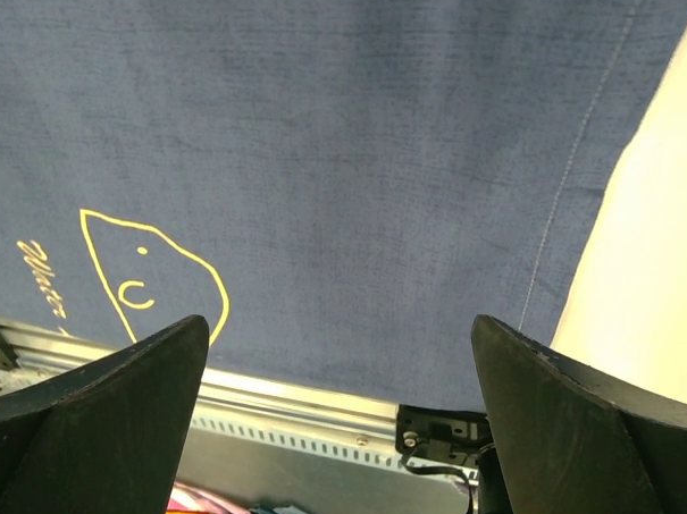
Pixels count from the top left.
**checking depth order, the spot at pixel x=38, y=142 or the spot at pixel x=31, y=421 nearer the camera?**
The spot at pixel x=31, y=421

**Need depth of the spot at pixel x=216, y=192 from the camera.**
~26.8cm

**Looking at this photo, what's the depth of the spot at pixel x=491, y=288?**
~26.3cm

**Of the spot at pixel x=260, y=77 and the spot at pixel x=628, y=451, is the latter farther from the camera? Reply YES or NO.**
NO

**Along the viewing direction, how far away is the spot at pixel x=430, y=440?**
~37.5cm

